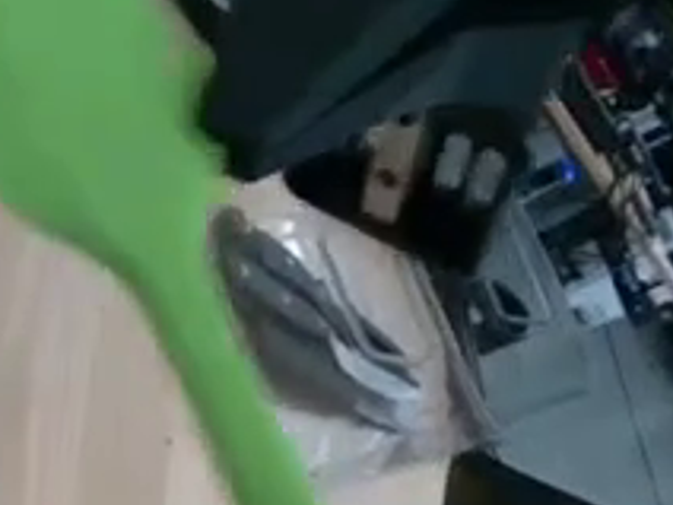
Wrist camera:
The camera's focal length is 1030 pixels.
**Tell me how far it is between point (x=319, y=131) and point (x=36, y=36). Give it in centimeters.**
Roughly 4.5 cm

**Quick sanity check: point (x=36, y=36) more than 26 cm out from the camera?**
No

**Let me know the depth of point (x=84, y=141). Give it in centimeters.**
Roughly 14.6 cm

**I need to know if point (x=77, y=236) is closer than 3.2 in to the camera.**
No

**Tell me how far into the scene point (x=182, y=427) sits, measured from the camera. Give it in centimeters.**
Roughly 43.1 cm

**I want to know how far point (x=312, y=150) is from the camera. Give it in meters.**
Roughly 0.163 m

